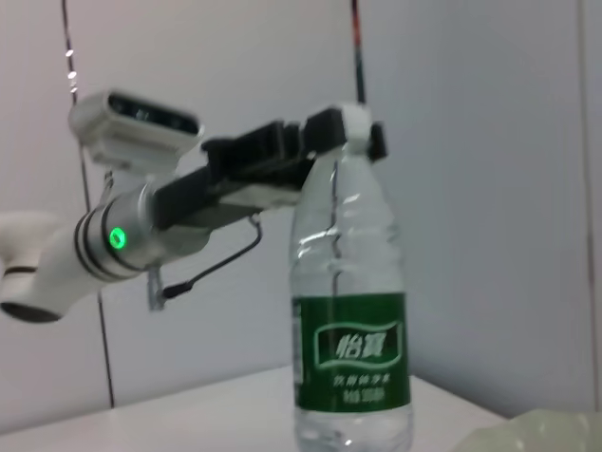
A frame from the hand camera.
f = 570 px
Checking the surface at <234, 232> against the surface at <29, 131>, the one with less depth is the surface at <29, 131>.
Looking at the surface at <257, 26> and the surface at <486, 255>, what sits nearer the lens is the surface at <486, 255>.
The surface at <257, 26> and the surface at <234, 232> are 0.293 meters apart.
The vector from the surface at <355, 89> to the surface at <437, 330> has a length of 0.383 meters.
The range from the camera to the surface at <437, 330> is 0.767 meters.
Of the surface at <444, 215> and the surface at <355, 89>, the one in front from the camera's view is the surface at <444, 215>.
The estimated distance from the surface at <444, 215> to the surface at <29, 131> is 0.515 meters.
